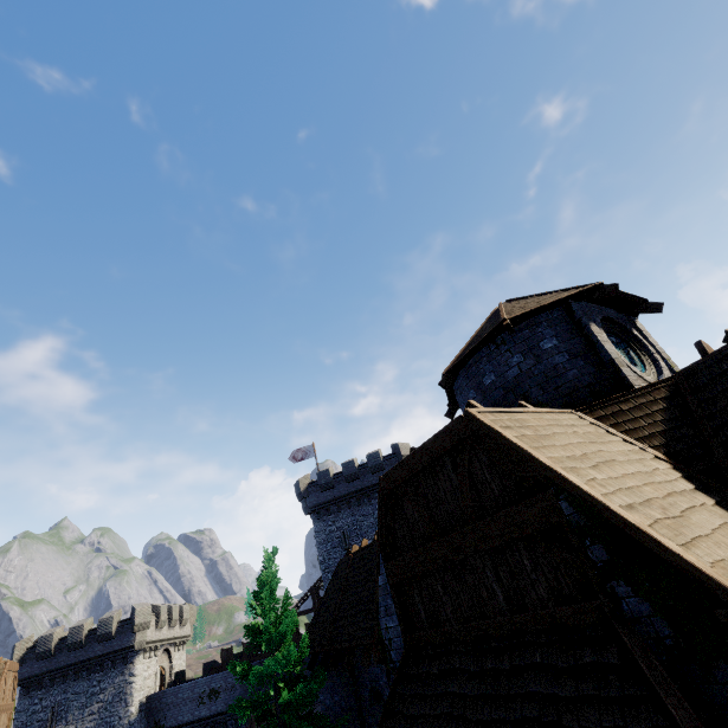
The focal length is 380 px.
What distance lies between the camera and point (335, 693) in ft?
50.1

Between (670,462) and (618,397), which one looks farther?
(618,397)

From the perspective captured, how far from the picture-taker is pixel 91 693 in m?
31.7

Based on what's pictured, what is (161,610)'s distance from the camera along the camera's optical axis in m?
36.3

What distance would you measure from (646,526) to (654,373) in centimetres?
715

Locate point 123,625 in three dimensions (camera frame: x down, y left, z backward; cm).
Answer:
(2337, 2146, -3373)

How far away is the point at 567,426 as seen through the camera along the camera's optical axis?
22.5ft

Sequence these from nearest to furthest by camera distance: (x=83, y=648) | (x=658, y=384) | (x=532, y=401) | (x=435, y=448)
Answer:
(x=435, y=448)
(x=658, y=384)
(x=532, y=401)
(x=83, y=648)

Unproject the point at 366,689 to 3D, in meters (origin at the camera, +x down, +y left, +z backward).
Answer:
(11.54, -0.08, -13.47)

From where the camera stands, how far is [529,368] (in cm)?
929

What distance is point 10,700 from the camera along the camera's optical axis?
62.7ft

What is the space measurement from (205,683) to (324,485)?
62.2 feet

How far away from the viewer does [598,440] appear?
6578mm

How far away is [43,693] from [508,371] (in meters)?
46.9

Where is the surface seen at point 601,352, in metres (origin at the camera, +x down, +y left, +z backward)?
(-0.26, -5.42, -8.68)

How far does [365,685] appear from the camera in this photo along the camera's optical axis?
13548mm

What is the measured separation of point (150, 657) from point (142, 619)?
3.87 meters

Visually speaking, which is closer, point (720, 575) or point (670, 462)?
point (720, 575)

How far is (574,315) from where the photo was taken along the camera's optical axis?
926 centimetres

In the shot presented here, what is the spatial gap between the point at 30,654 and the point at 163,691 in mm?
12233

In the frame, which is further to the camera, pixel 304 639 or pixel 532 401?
pixel 304 639

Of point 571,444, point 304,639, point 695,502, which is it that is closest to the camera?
point 695,502

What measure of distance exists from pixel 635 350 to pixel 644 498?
6.86 metres
